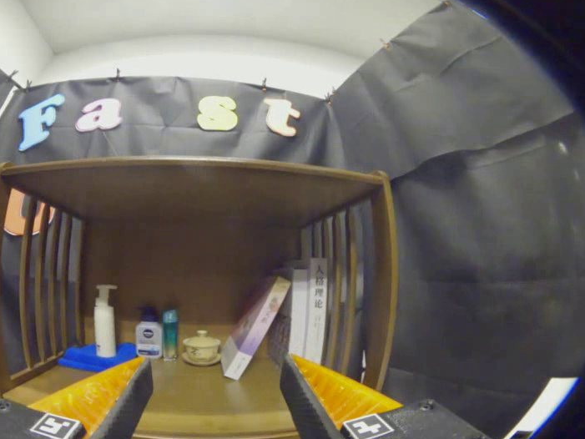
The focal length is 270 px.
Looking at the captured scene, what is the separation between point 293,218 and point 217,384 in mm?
405

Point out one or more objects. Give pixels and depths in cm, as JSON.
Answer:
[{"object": "brown wooden cabinet", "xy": [188, 199], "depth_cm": 41.3}]

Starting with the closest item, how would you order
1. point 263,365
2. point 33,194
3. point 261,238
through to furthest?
point 33,194 → point 263,365 → point 261,238

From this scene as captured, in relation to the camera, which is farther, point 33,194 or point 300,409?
point 33,194

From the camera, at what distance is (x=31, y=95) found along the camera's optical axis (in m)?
0.72

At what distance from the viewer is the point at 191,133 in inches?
41.51

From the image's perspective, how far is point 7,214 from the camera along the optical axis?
588 millimetres

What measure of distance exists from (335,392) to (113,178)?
1.151ft

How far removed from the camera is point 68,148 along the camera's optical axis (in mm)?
796

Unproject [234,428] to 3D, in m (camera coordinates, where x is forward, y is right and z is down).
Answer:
(0.235, -0.050, 0.302)

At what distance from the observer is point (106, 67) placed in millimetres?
1006

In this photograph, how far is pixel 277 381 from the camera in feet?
1.37

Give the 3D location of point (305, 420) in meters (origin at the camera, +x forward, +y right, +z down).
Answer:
(0.083, 0.013, 0.094)

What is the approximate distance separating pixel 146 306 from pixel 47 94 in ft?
4.42

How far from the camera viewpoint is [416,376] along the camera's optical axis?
28.11 inches

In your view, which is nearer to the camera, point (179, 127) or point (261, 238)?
point (261, 238)

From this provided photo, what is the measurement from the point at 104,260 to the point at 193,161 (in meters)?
0.42

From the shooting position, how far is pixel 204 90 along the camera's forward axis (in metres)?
1.17
